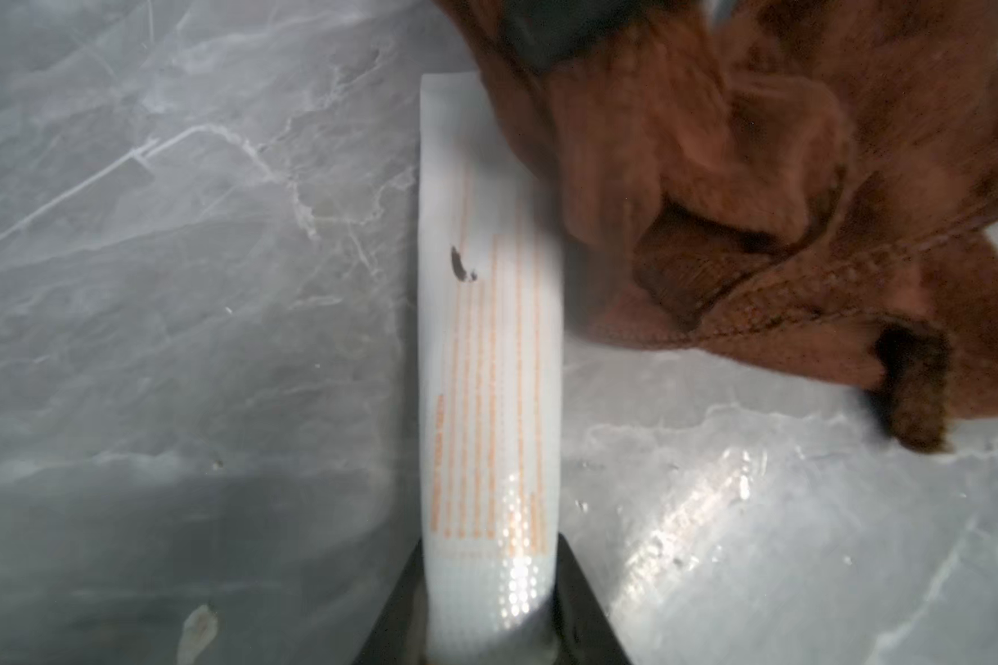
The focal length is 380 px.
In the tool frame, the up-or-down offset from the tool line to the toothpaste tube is 4.0 cm up.
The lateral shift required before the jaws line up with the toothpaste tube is 0.3 cm left.
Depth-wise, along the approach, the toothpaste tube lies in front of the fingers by 1.2 cm.
